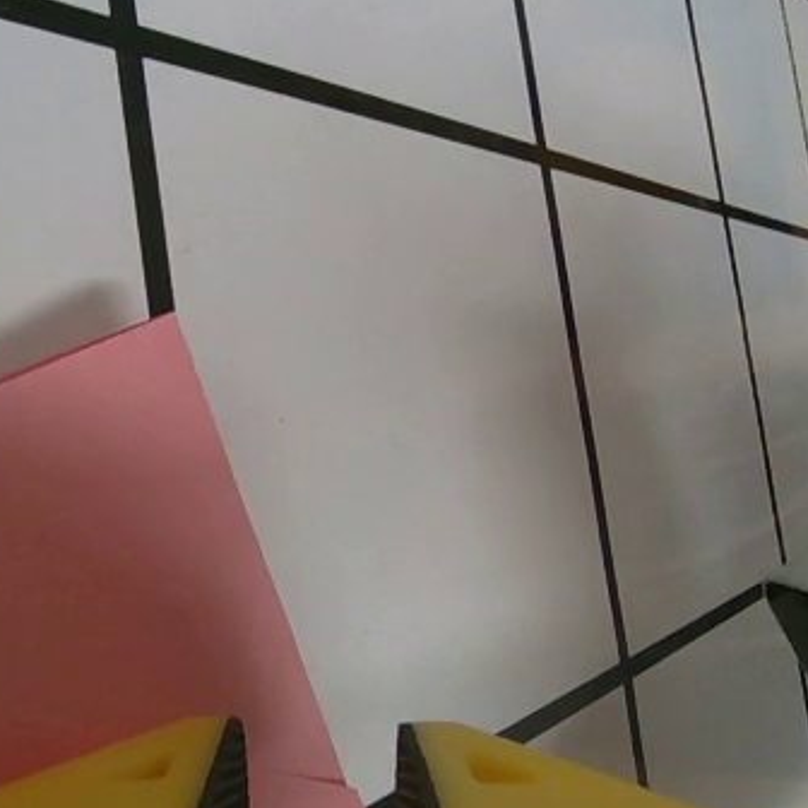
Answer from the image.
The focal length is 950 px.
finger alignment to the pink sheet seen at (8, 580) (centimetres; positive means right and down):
[-3.0, -1.7]
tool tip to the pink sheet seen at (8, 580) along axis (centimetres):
0.7
